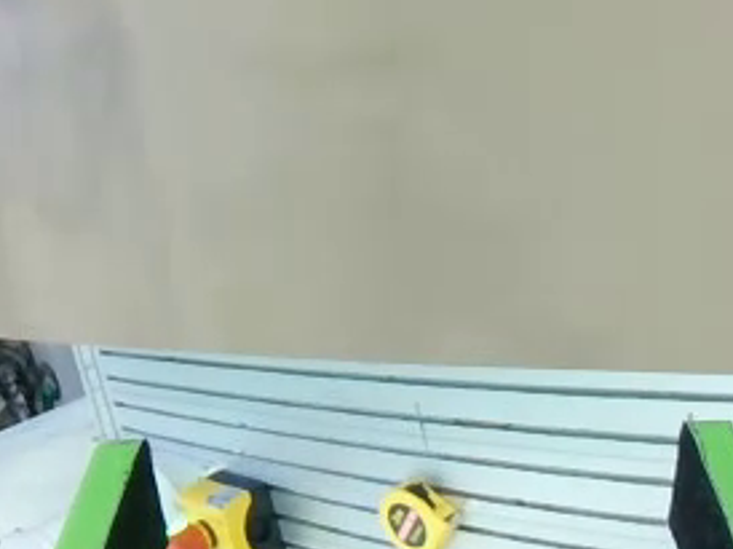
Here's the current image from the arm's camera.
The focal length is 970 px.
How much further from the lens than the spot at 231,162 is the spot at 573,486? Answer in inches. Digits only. 3.4
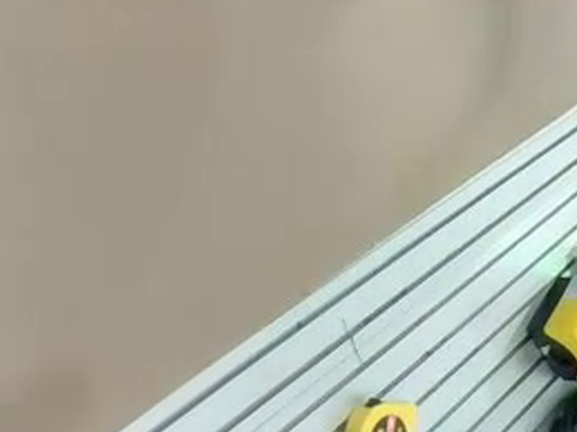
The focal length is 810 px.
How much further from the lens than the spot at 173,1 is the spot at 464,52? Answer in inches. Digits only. 4.8
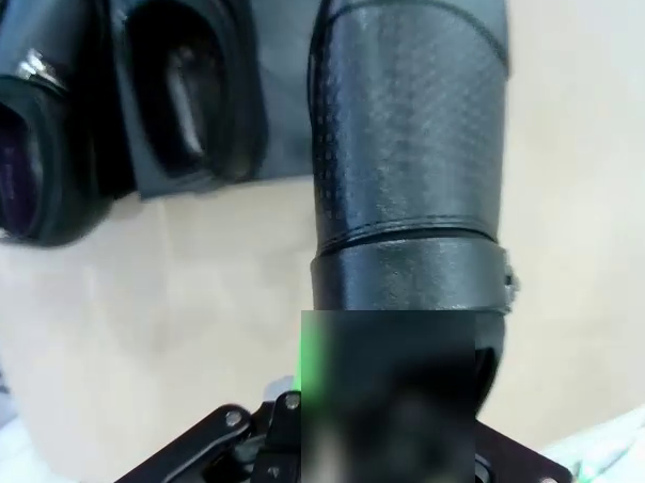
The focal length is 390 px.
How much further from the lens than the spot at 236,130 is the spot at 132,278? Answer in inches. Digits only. 5.6
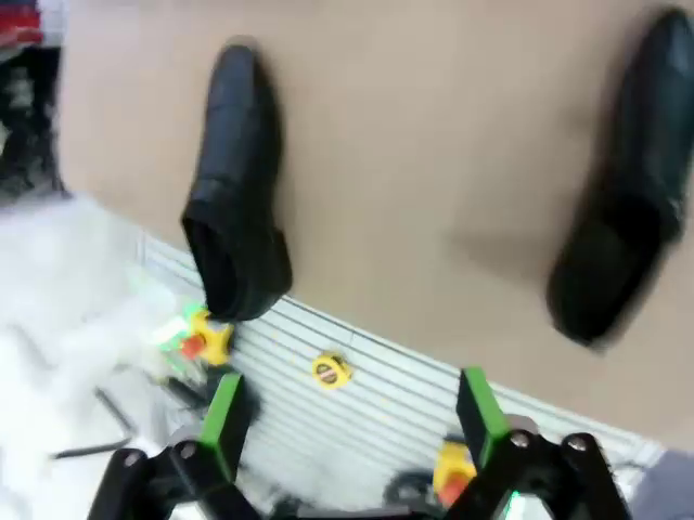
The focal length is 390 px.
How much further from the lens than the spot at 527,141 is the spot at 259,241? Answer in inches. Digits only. 3.2
